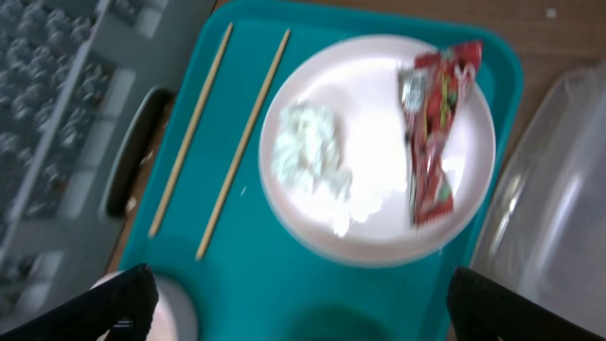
Q: Which sits in front relative to the camera, point x=190, y=25 or point x=294, y=316?
A: Point x=294, y=316.
Q: Is point x=164, y=304 located more distant from the camera compared to point x=169, y=74? Answer yes or no.
A: No.
Q: How far is point x=483, y=39 from me, looking through this camera, in centimeters? A rough figure will do.
A: 24 cm.
Q: Measure point x=294, y=316 to point x=369, y=54, straight line. [centimeters] A rough figure will do.
A: 24 cm.
